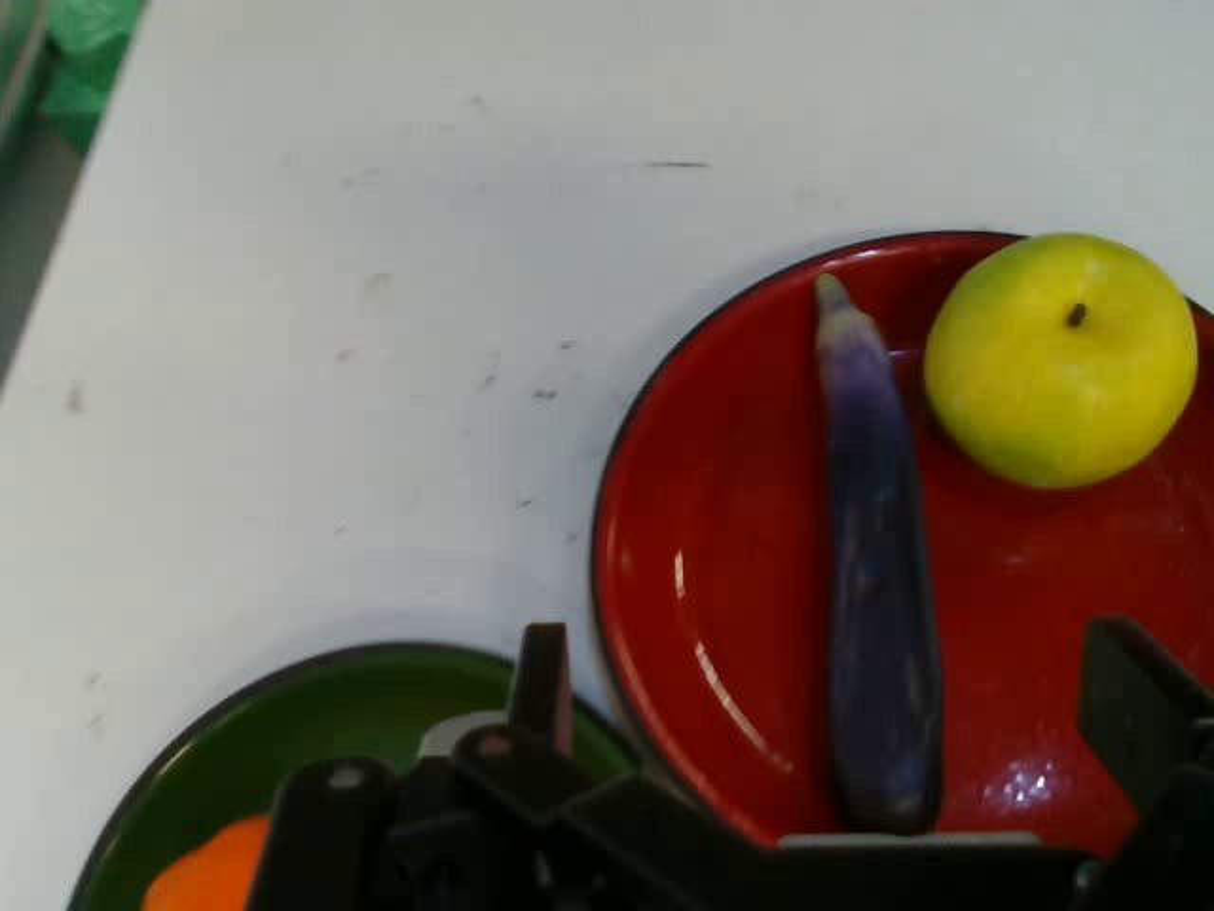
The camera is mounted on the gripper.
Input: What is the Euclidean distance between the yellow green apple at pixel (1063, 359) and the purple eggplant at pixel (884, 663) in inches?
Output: 4.4 inches
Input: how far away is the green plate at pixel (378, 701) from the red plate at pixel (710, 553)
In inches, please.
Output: 5.2 inches
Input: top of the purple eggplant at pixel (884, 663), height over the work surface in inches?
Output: 1.7 inches
